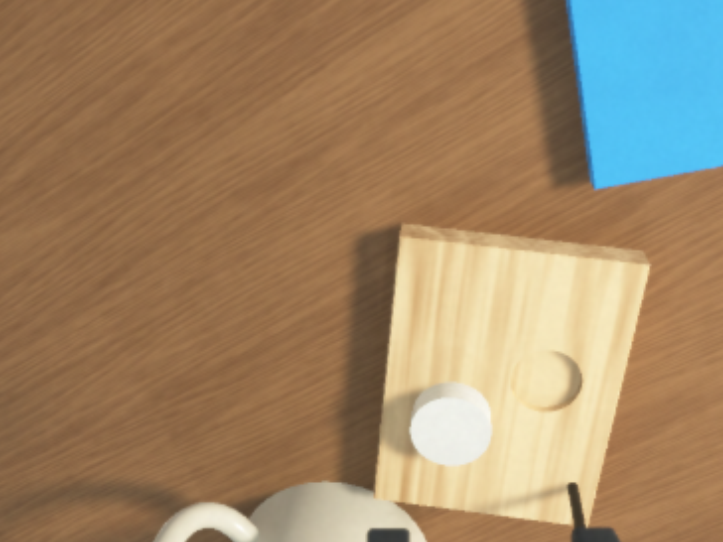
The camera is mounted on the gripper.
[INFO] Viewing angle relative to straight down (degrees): 24
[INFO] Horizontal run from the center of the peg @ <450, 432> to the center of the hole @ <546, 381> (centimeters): 3.8
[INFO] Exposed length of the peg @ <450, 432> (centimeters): 1.1
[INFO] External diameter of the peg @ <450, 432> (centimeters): 3.0
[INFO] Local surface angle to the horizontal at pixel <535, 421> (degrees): 2
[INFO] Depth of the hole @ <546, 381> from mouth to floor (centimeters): 0.4
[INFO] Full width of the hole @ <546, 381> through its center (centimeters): 2.6
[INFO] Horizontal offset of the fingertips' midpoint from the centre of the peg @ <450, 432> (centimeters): 4.9
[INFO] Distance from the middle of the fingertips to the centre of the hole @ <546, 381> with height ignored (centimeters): 4.0
